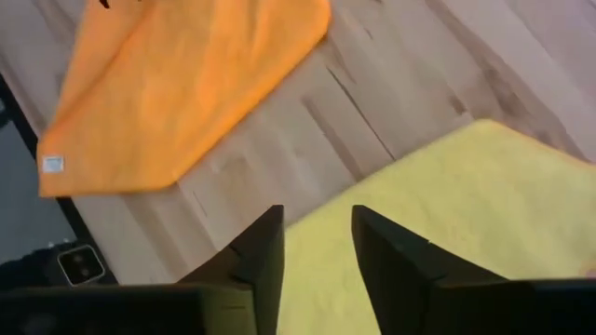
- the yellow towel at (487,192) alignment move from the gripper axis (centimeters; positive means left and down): [-17.7, 7.2]
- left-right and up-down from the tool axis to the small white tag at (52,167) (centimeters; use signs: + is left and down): [33.4, 8.5]
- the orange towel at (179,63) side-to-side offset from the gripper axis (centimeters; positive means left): 15.3
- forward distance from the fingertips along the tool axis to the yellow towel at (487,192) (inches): 6.8
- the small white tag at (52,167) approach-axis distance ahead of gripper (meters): 0.276
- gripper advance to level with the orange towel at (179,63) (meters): 0.291
